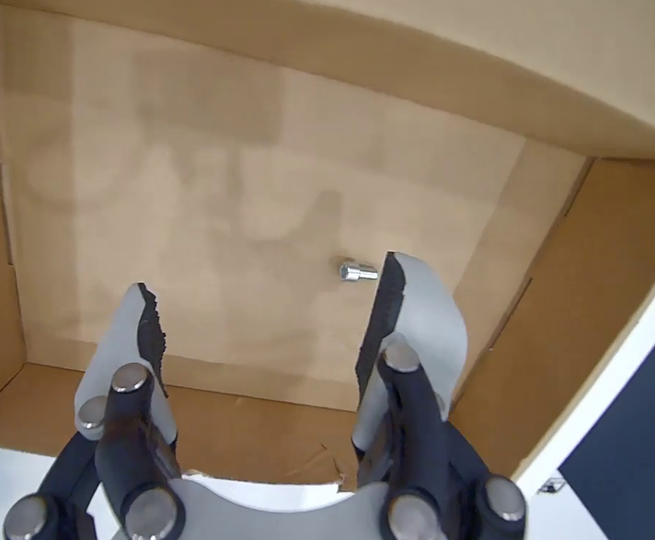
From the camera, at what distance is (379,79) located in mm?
154

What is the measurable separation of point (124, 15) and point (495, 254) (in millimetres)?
220

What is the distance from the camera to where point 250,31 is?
0.421 feet

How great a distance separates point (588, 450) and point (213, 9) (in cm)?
113.8

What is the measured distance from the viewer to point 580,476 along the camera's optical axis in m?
0.865

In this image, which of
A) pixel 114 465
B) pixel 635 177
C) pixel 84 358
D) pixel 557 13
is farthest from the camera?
pixel 84 358

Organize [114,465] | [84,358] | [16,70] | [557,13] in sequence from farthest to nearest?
[84,358] → [16,70] → [557,13] → [114,465]

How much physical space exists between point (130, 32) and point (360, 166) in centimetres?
12.3

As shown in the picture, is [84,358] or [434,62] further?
[84,358]

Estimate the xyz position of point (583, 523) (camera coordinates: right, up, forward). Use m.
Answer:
(1.355, -1.340, 1.819)

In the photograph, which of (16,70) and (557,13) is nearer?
(557,13)

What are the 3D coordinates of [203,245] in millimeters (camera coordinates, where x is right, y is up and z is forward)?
(-73, 14, 189)

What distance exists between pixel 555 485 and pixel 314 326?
199.9 centimetres

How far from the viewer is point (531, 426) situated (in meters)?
0.198

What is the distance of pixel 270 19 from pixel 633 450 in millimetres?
1062

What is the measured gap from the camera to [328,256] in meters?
0.201

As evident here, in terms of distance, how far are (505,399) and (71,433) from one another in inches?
10.04

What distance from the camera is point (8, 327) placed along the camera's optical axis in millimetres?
178

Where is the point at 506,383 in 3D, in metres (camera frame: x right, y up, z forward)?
(0.108, -0.071, 0.221)

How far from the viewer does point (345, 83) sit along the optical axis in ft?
0.549

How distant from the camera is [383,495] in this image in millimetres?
62

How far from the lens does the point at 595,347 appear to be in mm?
176

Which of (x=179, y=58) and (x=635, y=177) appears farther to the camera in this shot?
(x=635, y=177)
